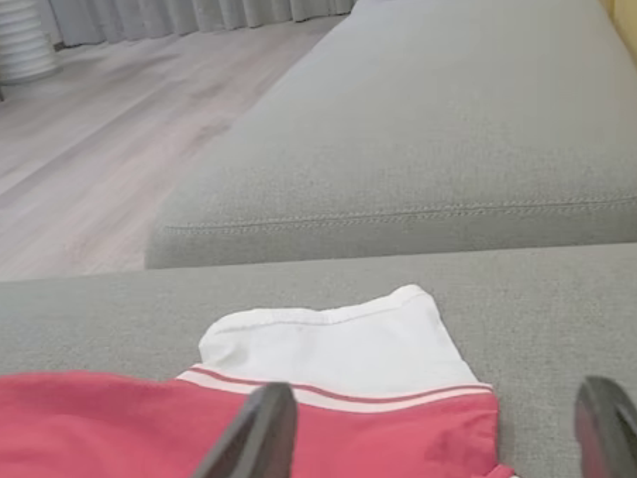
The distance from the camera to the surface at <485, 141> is 69.2 cm.
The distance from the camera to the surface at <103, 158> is 218.8 cm.
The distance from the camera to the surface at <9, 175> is 219.1 cm.
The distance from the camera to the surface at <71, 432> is 34.5 cm.
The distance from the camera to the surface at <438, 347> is 34.6 cm.
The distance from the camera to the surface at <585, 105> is 74.7 cm.
